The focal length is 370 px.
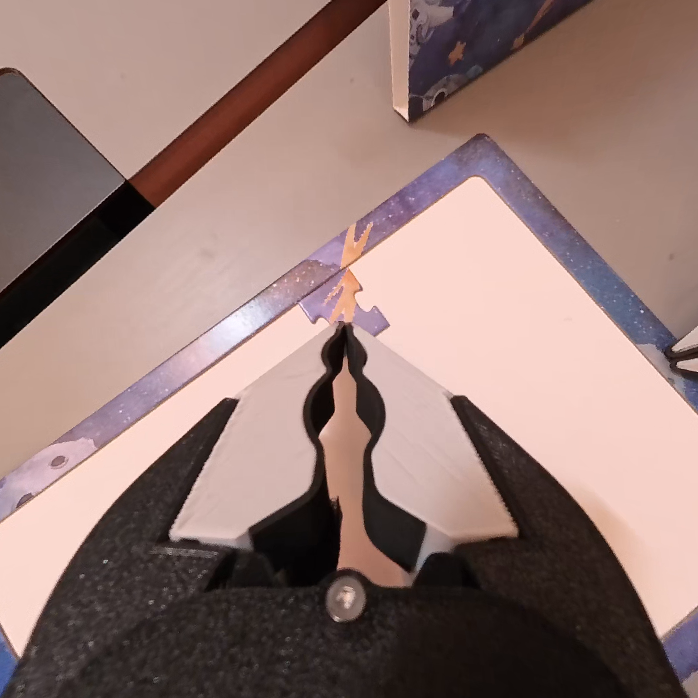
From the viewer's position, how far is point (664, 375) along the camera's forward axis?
14.8cm

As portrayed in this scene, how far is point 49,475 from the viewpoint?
0.501 feet

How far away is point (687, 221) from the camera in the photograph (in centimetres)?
15.9

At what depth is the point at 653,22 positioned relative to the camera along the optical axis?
0.584 feet

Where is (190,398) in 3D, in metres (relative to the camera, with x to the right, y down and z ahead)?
(-0.067, 0.022, 0.156)

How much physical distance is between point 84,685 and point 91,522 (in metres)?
0.134

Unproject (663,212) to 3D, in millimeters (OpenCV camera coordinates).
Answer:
(138, -58, 161)

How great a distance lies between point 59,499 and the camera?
151 mm

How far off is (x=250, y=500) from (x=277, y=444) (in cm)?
1.5

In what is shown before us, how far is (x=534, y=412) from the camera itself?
148mm

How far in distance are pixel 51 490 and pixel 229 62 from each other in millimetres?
213

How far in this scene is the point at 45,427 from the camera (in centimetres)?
15.7

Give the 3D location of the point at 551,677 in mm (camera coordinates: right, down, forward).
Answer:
(25, 40, 43)

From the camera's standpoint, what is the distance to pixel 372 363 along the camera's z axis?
0.108m

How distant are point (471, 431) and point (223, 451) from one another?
0.183ft

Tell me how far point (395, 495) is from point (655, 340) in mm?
147

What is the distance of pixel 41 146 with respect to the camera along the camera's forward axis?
18.2cm

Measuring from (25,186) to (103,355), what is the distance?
94 millimetres
